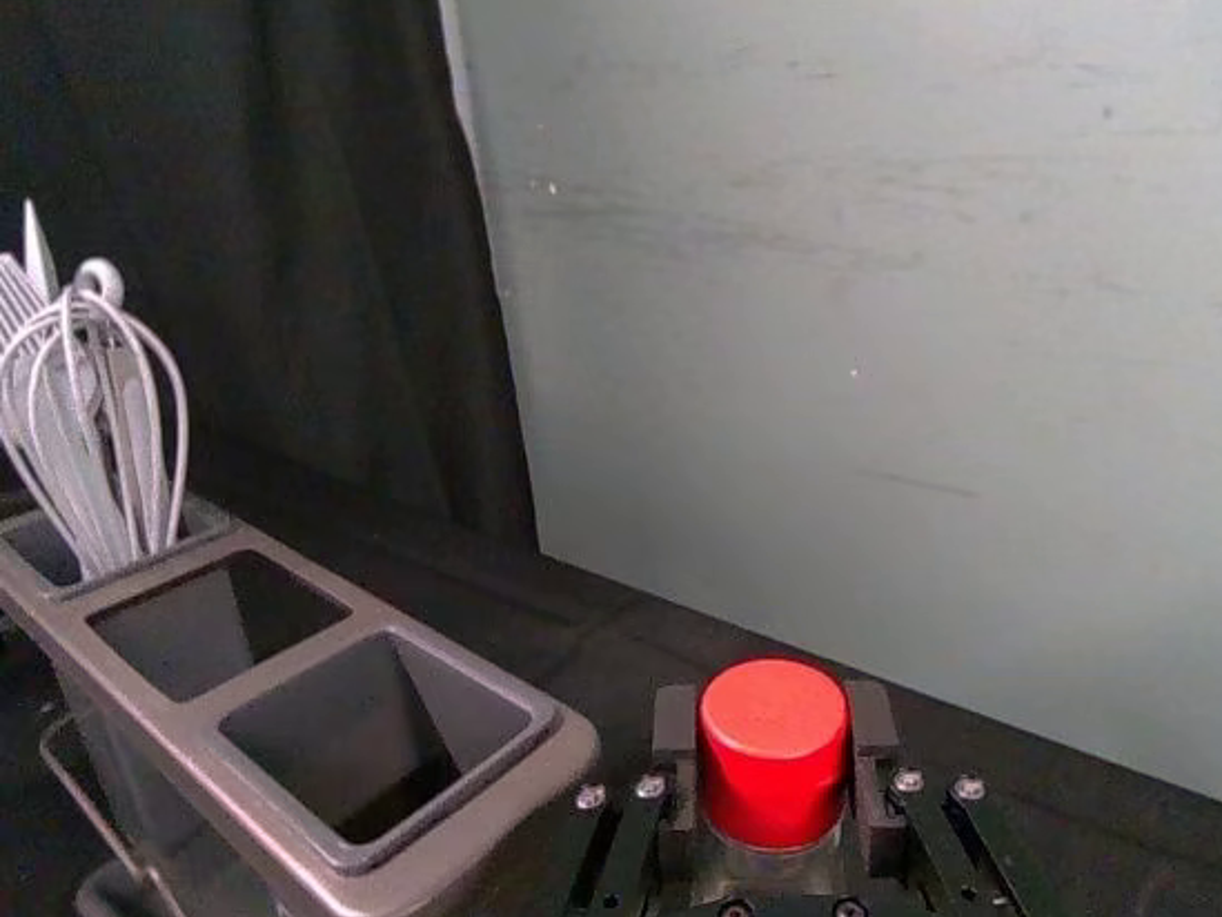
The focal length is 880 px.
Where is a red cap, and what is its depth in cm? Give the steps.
Pixel: (773, 724)
Edge pixels: (702, 754), (844, 754)
Size in the image = 844 - 702 = 142 px
Actual size: about 2.3 cm
Distance from the camera = focal length * actual size / size in the image = 880 * 2.3 / 142 = 14.3 cm
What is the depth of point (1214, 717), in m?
0.665
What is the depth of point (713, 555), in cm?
91.2
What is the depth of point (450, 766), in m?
0.225
